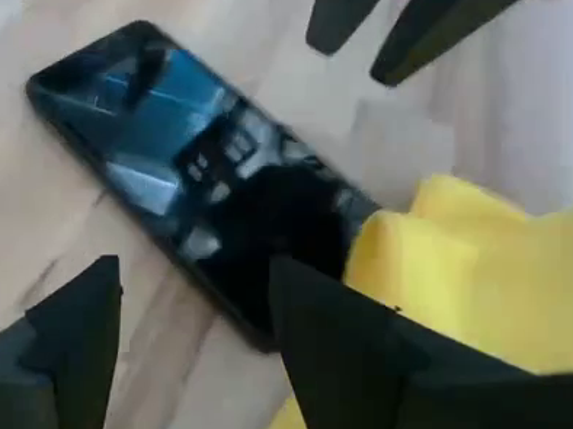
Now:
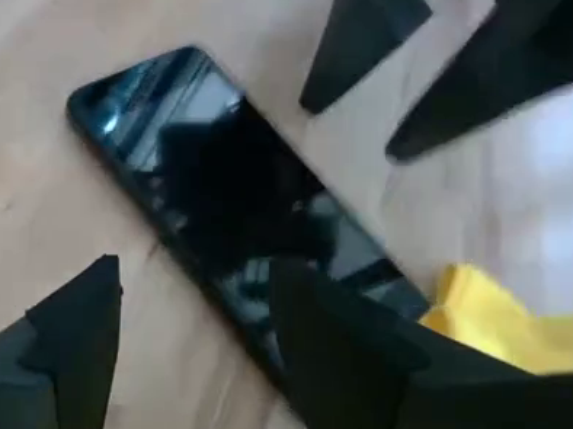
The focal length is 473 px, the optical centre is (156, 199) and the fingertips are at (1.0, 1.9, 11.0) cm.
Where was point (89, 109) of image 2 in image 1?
[44, 89]
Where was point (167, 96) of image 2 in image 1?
[118, 67]
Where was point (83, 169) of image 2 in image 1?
[40, 140]
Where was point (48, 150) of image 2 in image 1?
[12, 130]
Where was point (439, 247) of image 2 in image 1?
[419, 164]
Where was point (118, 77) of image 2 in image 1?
[71, 58]
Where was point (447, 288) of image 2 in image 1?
[419, 198]
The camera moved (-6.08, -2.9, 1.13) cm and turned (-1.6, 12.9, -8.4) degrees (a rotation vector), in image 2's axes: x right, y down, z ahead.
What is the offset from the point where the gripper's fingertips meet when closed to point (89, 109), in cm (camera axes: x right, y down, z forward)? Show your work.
In image 1: (44, 89)
Lens distortion: small
With the camera's turn undone = (44, 89) rotated by (1.6, -12.9, 8.4) degrees = (-57, 41)
Shift in x = -57 - 89 = -146 px
Pixels from centre = -57 - 156 = -213 px
Depth = (focal length * move right - pixels from centre * move ahead) / shift = (473 * (-6.08) - (-213) * 1.13) / (-146) = (-2875.84 - (-240.69)) / (-146) = -2635.15 / (-146) = 18.0 cm
Right of the camera = (x - centre x) * depth / focal length = (89 - 156) * 18.0 / 473 = -2.5 cm
Down from the camera = (y - centre y) * depth / focal length = (109 - 199) * 18.0 / 473 = -3.4 cm
Offset = (right, down, depth) - fingertips = (-2.5, -3.4, 18.0) - (1.0, 1.9, 11.0) = (-3.5, -5.3, 7.0) cm
Would closing now pinch that exact spot? no
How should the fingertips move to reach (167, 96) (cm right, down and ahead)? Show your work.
In image 1: (118, 67)
Lens distortion: small
With the camera's turn undone = (118, 67) rotated by (1.6, -12.9, 8.4) degrees = (29, 35)
Shift in x = 29 - 167 = -138 px
Pixels from centre = 29 - 156 = -127 px
Depth = (focal length * move right - pixels from centre * move ahead) / shift = (473 * (-6.08) - (-127) * 1.13) / (-138) = (-2875.84 - (-143.51)) / (-138) = -2732.33 / (-138) = 19.8 cm
Right of the camera = (x - centre x) * depth / focal length = (167 - 156) * 19.8 / 473 = 0.5 cm
Down from the camera = (y - centre y) * depth / focal length = (96 - 199) * 19.8 / 473 = -4.3 cm
Offset = (right, down, depth) - fingertips = (0.5, -4.3, 19.8) - (1.0, 1.9, 11.0) = (-0.5, -6.2, 8.8) cm
Would closing now pinch that exact spot? no
